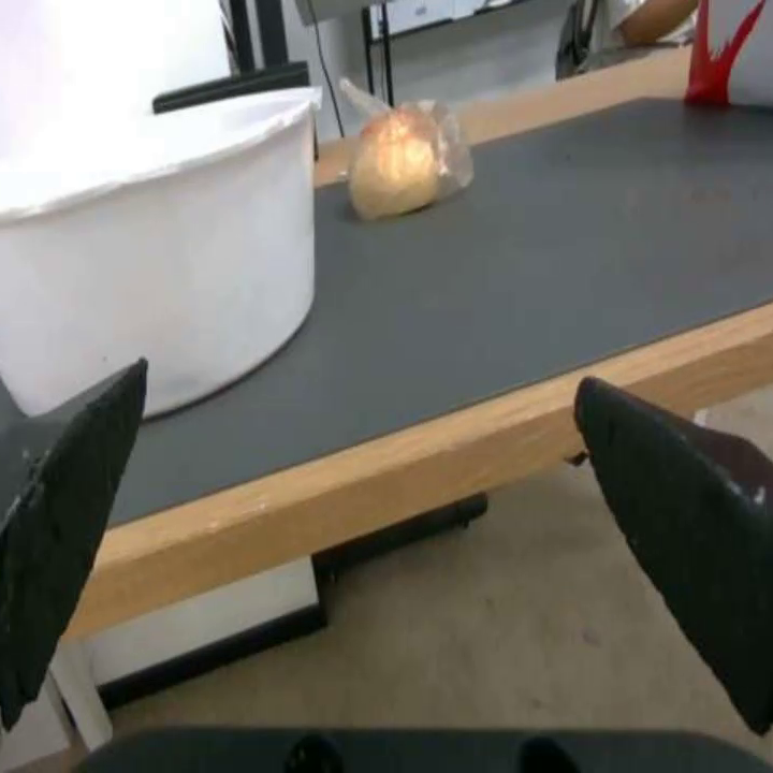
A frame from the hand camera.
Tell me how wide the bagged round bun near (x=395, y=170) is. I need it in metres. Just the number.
0.070

